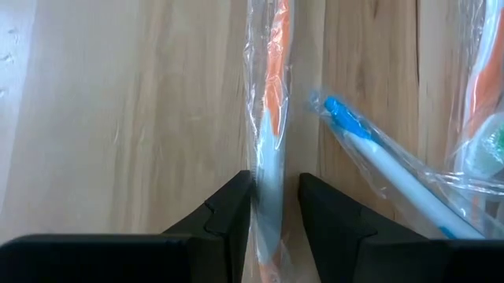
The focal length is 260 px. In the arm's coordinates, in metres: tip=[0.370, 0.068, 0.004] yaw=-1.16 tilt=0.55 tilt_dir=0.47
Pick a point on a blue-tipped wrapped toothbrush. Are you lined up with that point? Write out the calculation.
Blue-tipped wrapped toothbrush: at (370, 149)
Spot straight below the gripper: (277, 188)
Offset right in the image ≈ 0.036 m
Offset up in the image ≈ 0.014 m
Image right, in the arm's axes = (cos(yaw), sin(yaw)) = (cos(-1.16), sin(-1.16)) = (0.399, -0.917)
Image up, in the arm's axes = (-sin(yaw), cos(yaw)) = (0.917, 0.399)
Move = offset right · image right + offset up · image up = 0.036 · (0.399, -0.917) + 0.014 · (0.917, 0.399) = (0.027, -0.027) m
Target = tip + move = (0.370, 0.068) + (0.027, -0.027) = (0.397, 0.041) m
Distance to move = √(0.027² + (-0.027)²) = 0.038 m
Lined up (within 0.02 m)? 0.038 ≥ 0.02, so no
